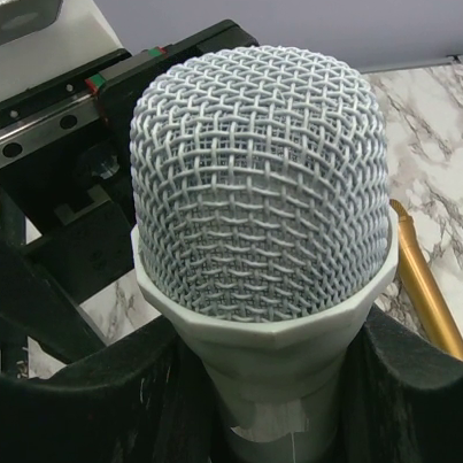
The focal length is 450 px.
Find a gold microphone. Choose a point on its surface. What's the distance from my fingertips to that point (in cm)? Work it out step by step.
Where the fingertips would meet: at (279, 284), depth ≈ 14.9 cm
Gold microphone: at (414, 272), depth ≈ 49.4 cm
Ahead = object depth − fingertip depth = 49.4 − 14.9 = 34.5 cm
Right of the fingertips ≈ 13.3 cm
Down from the fingertips ≈ 3.4 cm
Straight-line distance = √(ahead² + right² + down²) = √(34.5² + 13.3² + 3.4²) = 37.1 cm
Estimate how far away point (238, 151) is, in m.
0.060
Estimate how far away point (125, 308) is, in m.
0.468
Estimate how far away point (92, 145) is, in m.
0.169
